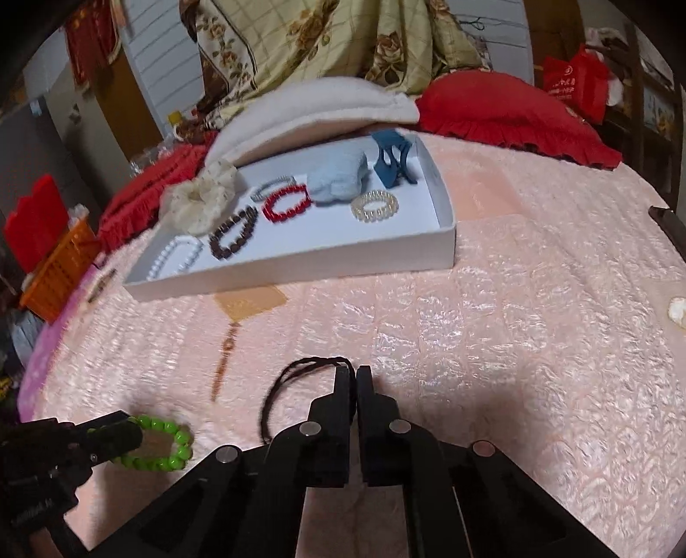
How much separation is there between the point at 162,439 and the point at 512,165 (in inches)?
16.97

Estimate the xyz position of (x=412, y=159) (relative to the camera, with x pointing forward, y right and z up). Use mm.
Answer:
(302, 85, 150)

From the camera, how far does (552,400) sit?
9.5 cm

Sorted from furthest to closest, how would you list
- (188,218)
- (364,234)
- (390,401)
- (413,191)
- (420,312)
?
(188,218), (413,191), (364,234), (420,312), (390,401)

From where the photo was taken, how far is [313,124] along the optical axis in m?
0.372

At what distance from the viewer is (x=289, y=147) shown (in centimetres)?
43.6

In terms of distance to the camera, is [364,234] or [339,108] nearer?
[364,234]

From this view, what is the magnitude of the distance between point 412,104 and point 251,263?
0.354m

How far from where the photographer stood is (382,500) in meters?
0.088

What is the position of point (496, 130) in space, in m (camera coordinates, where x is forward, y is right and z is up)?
(0.301, 0.221, 0.225)

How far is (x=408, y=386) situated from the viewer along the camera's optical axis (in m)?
0.125

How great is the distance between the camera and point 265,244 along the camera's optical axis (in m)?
0.243

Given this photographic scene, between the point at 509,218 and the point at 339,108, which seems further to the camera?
the point at 339,108

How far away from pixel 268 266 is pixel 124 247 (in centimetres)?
46.1

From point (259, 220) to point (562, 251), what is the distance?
28.9 cm

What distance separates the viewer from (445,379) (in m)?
0.122

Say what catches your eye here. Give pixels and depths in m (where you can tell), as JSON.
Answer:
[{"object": "green bead bracelet", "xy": [163, 443]}, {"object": "pink bedspread", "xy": [474, 346], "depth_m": 0.130}]

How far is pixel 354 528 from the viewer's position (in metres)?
0.080
